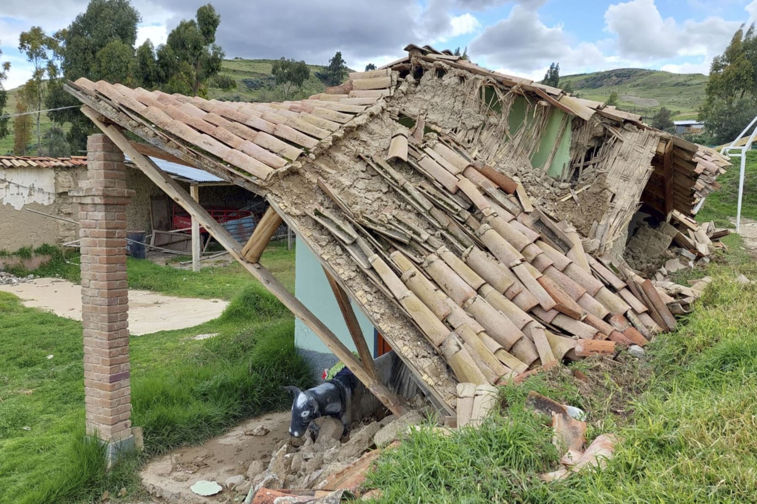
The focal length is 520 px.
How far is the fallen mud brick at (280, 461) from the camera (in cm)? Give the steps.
Opposite edges: (288, 443), (275, 475)
Physical span ≈ 31.6 cm
Span in pixels = sqrt((288 - 275)^2 + (475 - 443)^2) = 35 px
Distance from the camera = focal length * physical span / span in pixels = 520 * 31.6 / 35 = 469.5 cm
